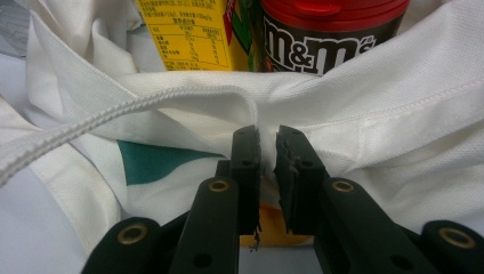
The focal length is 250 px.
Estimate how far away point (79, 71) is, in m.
0.098
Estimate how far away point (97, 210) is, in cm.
11.4
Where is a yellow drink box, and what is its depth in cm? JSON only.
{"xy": [188, 34], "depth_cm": 11.2}
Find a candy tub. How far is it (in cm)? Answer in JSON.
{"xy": [332, 39], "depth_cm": 10.1}
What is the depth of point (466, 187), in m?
0.082
